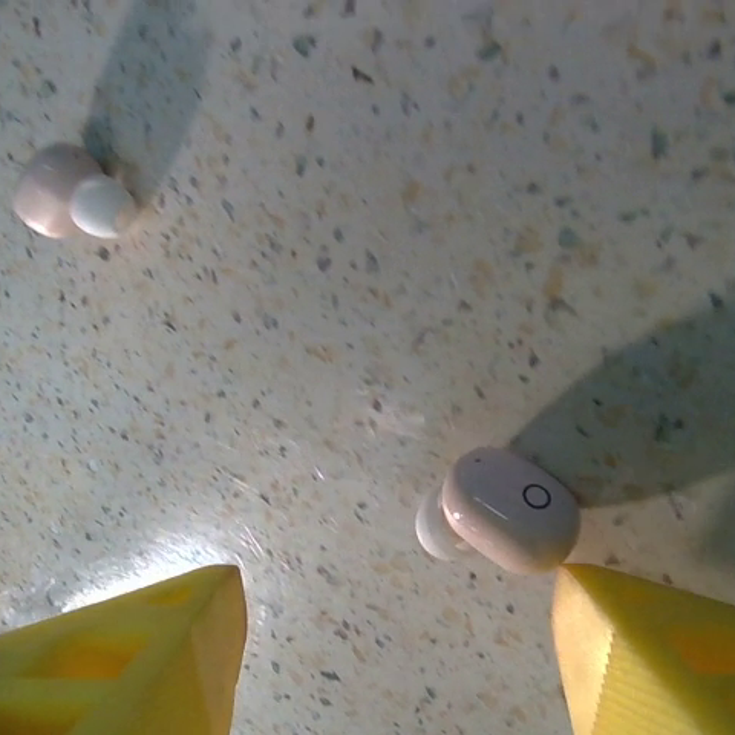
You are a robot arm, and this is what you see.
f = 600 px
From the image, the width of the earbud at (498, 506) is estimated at 1.7 centimeters.
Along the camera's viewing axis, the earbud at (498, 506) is 9.1 centimeters out.
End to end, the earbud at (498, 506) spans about 2.7 centimeters.
